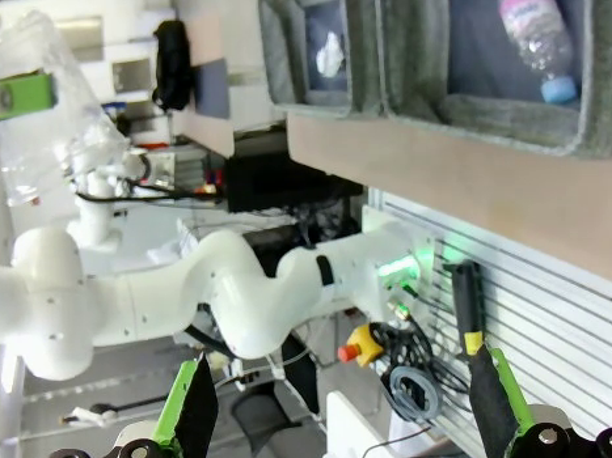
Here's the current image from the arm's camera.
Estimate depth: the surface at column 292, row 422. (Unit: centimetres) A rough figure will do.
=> Approx. 269 cm.
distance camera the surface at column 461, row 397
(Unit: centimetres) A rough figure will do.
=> Approx. 83 cm.
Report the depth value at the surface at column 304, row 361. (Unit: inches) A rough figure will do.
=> Approx. 105 in.
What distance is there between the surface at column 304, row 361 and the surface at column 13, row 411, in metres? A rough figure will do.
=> Approx. 2.67 m.
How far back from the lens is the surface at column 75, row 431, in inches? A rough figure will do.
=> Approx. 128 in.
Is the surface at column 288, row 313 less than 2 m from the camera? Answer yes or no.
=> Yes.
